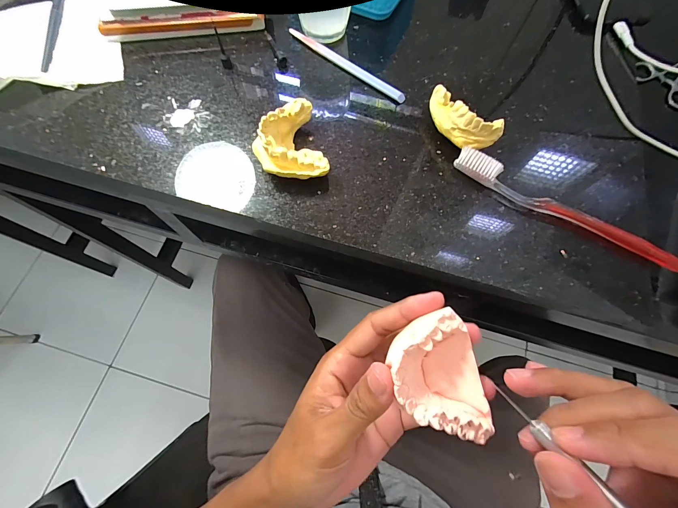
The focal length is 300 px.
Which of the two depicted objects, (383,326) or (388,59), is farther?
(388,59)

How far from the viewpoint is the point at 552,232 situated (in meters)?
0.243

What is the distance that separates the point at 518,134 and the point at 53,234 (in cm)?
105.3

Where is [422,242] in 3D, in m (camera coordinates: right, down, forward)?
(0.066, -0.009, 0.237)

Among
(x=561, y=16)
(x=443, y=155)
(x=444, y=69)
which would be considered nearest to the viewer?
(x=443, y=155)

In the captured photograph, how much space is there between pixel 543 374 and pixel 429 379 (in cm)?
5.6

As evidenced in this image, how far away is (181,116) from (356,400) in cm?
27.5

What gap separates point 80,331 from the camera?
3.918 feet

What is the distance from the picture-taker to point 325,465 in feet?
0.533

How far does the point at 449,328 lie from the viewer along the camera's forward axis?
0.163 m

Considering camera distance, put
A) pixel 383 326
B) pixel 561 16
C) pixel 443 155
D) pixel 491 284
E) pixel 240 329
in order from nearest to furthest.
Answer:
1. pixel 383 326
2. pixel 491 284
3. pixel 443 155
4. pixel 561 16
5. pixel 240 329

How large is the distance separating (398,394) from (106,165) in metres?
0.285

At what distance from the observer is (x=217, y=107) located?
0.276 metres

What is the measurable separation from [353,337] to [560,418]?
10.9 cm

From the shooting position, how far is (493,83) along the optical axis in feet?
0.977

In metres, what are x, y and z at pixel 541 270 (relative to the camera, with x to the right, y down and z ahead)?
(0.157, 0.013, 0.234)

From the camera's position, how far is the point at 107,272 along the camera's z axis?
38.45 inches

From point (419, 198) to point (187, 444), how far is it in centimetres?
56.4

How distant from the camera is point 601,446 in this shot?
11.6cm

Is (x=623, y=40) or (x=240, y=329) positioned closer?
(x=623, y=40)

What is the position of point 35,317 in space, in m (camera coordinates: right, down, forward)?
(-1.102, 0.231, 1.098)

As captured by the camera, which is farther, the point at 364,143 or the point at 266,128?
the point at 364,143

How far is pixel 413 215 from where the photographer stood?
0.805 ft
